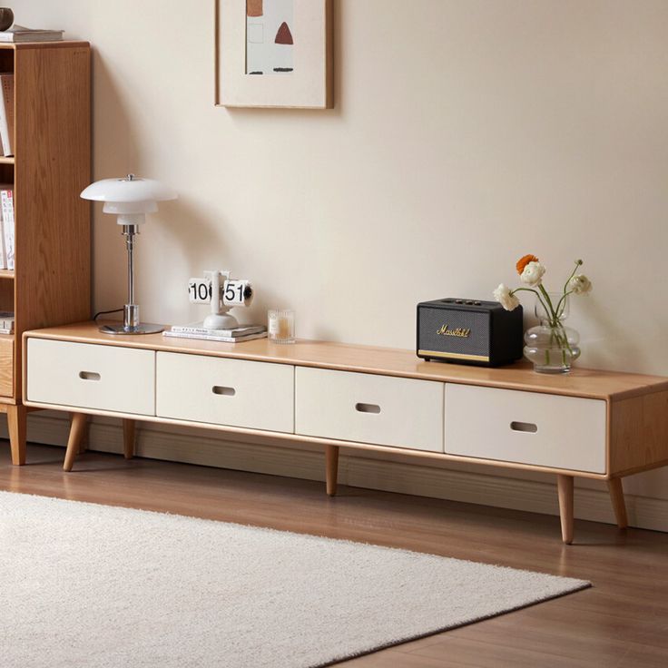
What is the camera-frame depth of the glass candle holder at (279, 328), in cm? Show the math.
Edges: (281, 310), (281, 343)
Real size across the view: about 10.5 cm
Size in pixels = 343 - 310 = 33 px
Focal length: about 1950 px
Distance from the camera = focal length * real size / size in pixels = 1950 * 10.5 / 33 = 620.5 cm
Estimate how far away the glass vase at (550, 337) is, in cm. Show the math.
Edges: (538, 302), (538, 372)
Real size across the view: about 19.6 cm
Size in pixels = 372 - 302 = 70 px
Distance from the camera = focal length * real size / size in pixels = 1950 * 19.6 / 70 = 546.0 cm
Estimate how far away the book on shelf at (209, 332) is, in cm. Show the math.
Edges: (165, 332), (266, 332)
Real size across the view: about 32.7 cm
Size in pixels = 266 - 165 = 101 px
Distance from the camera = focal length * real size / size in pixels = 1950 * 32.7 / 101 = 631.3 cm
